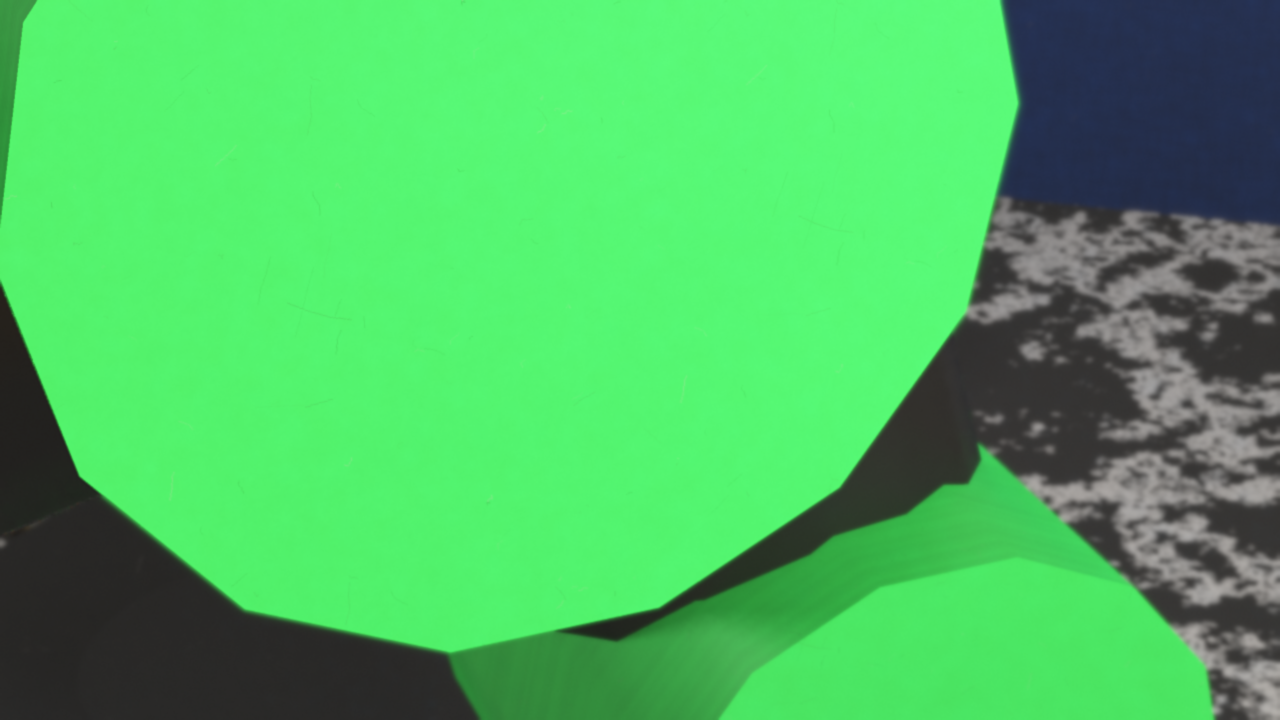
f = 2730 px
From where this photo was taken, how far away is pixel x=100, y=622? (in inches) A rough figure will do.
Approximately 32 in

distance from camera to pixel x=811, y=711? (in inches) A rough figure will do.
Approximately 16 in

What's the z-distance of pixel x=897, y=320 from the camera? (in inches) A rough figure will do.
Approximately 11 in

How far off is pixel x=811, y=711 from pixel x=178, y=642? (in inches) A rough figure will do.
Approximately 16 in

